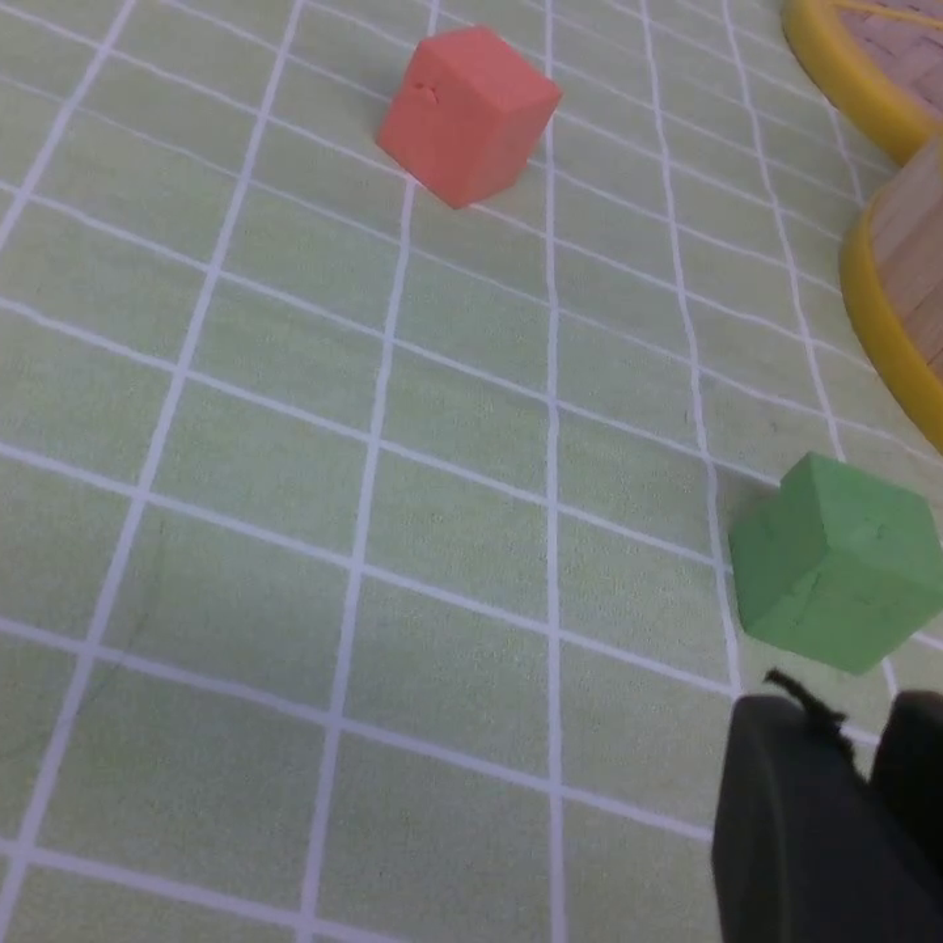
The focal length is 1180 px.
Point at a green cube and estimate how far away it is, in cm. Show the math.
Location: (838, 562)
Opposite edges: (733, 523), (942, 609)
Apparent size = sqrt((942 - 733)**2 + (609 - 523)**2) = 226 px
Physical size ~ 5.4 cm
Depth = focal length * physical size / apparent size = 1180 * 5.4 / 226 = 28.2 cm
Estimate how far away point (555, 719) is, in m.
0.253
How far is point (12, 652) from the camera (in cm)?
21.2
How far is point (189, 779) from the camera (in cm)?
21.0
